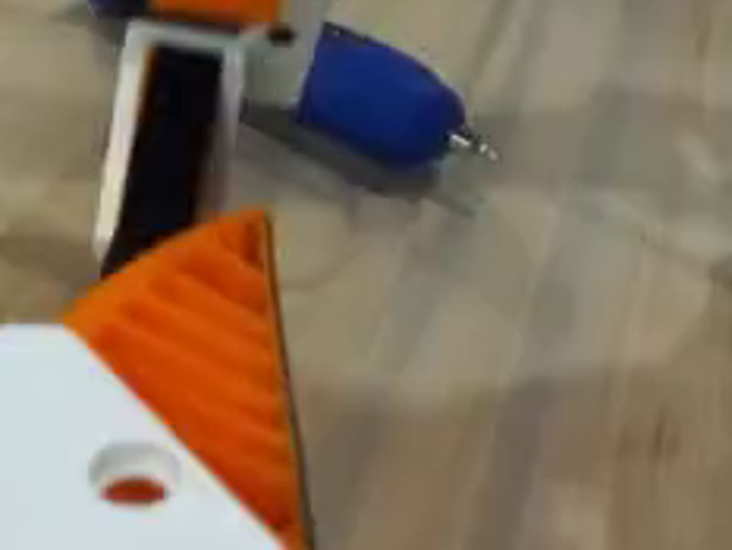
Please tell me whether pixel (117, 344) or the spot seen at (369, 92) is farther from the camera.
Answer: The spot seen at (369, 92)
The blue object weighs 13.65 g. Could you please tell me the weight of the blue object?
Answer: 13.65 g.
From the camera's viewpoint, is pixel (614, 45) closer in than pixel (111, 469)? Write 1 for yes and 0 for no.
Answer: 0
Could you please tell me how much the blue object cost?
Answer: Sorry, I can't tell from the photo.
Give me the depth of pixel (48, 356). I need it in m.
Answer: Around 0.150 m
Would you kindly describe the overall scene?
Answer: A blurry close-up shows a wood-look surface with a rounded blue object that has a thin metal tip near the top. Orange and white parts, one of them ridged, fill the lower left, and a white-framed dark piece stands at the upper left.
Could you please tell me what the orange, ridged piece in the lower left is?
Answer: It looks like a finger of the gripper.
